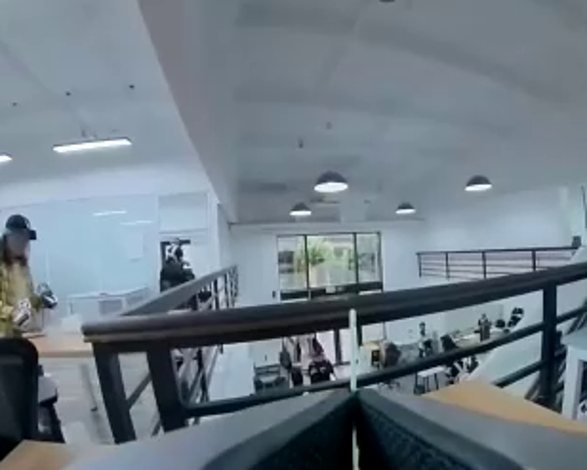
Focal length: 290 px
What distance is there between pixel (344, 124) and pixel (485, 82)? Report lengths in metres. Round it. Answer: 2.52
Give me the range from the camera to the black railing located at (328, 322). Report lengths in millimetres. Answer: 727
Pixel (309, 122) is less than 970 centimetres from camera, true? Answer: yes
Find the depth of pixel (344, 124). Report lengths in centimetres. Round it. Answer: 510
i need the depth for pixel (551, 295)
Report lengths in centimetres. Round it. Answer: 89
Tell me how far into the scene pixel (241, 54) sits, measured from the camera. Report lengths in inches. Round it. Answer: 135
